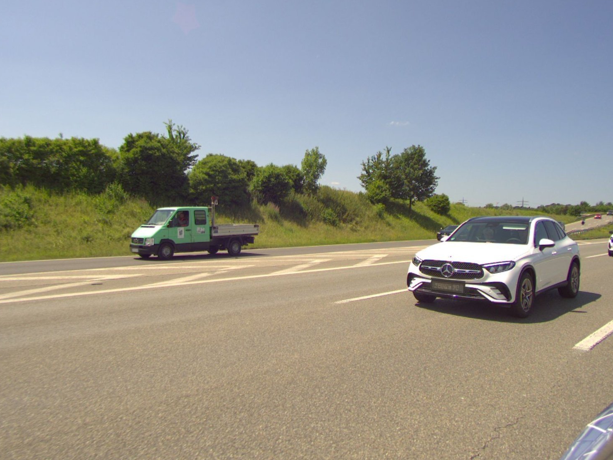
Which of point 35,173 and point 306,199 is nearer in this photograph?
point 35,173

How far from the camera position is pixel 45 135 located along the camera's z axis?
24.1 m

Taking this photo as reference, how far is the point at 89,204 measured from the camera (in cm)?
2339

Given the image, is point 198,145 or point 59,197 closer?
point 59,197

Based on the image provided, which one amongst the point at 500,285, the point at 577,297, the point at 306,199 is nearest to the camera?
the point at 500,285

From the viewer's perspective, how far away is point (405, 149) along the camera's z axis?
5347cm

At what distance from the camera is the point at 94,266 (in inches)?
503

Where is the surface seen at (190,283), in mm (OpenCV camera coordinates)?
(-2777, 1230, 9642)

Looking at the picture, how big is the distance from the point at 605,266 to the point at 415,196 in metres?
37.4

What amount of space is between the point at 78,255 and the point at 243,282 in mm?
10582

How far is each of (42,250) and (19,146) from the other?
9893mm

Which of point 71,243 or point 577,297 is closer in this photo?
point 577,297

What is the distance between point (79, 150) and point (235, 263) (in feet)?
56.0

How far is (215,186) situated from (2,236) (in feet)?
48.7

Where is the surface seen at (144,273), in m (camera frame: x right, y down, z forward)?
(-4.56, 1.18, 11.27)

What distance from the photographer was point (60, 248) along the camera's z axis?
18.0 m

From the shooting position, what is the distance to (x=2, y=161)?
22.0 m

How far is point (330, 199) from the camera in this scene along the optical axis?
139ft

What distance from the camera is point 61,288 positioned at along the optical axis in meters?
8.51

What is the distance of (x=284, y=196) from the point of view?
36935 mm

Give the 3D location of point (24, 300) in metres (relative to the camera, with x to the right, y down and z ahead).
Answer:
(-5.19, 1.25, 7.21)

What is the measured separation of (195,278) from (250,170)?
2716cm

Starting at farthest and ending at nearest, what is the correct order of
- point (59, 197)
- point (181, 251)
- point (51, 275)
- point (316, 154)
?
point (316, 154) → point (59, 197) → point (181, 251) → point (51, 275)
